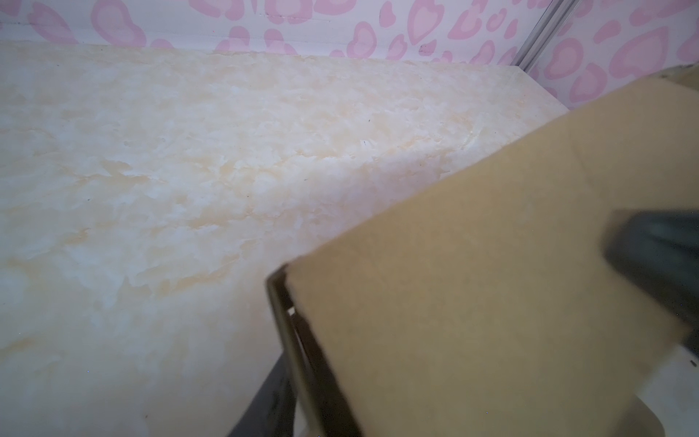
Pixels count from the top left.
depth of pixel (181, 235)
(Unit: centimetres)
20.8

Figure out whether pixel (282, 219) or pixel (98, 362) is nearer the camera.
pixel (98, 362)

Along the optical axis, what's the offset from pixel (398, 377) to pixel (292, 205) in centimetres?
18.0

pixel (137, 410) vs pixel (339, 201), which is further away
pixel (339, 201)

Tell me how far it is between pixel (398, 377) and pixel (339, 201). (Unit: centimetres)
20.2

